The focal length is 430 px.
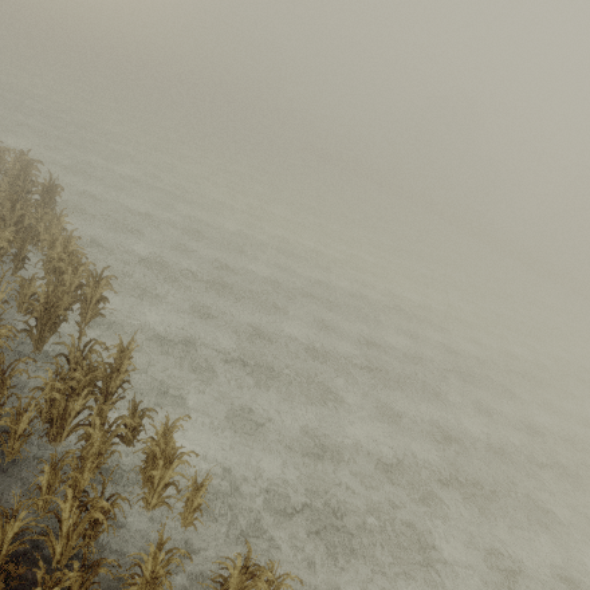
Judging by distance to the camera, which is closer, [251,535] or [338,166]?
[251,535]

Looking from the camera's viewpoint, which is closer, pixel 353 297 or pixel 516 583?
pixel 516 583

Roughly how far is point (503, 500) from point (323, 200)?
34986mm

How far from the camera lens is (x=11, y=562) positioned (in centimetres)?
701

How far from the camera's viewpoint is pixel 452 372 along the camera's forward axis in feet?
60.3

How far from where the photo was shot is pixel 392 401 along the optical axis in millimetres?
14637

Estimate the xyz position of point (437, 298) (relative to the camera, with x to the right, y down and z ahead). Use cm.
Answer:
(959, 20, 2783)

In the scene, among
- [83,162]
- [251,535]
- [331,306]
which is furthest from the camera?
[83,162]

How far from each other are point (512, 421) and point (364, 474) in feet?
28.4

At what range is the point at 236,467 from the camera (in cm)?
1009

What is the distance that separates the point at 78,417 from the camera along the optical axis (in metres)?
9.79

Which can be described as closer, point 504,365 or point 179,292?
point 179,292

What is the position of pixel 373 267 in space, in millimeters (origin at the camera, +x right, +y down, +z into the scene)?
(5372, -1886, 28470)

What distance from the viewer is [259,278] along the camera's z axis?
19.6 m

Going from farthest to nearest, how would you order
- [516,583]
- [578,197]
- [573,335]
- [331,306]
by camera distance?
1. [578,197]
2. [573,335]
3. [331,306]
4. [516,583]

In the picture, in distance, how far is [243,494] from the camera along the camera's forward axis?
9.53 metres

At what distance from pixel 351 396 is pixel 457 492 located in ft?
13.6

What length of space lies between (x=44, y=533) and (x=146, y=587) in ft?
7.26
